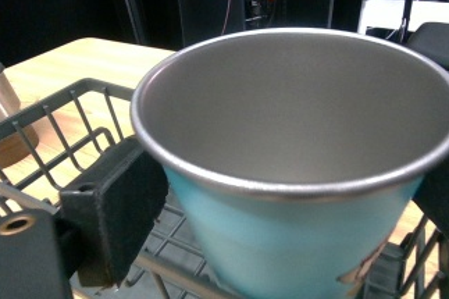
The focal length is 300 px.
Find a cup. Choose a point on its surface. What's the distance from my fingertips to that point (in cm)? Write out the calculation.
Where the fingertips would meet: at (283, 155), depth ~ 11.2 cm
Cup: at (298, 121), depth ~ 11.5 cm
Forward = object depth - fingertip depth = 11.5 - 11.2 = 0.3 cm
Right of the fingertips ~ 0.6 cm
Down from the fingertips ~ -1.2 cm
Total distance = sqrt(forward**2 + right**2 + down**2) = sqrt(0.3**2 + 0.6**2 + (-1.2)**2) = 1.4 cm
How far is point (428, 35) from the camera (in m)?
0.965
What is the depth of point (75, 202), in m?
0.061
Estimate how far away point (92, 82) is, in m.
0.207
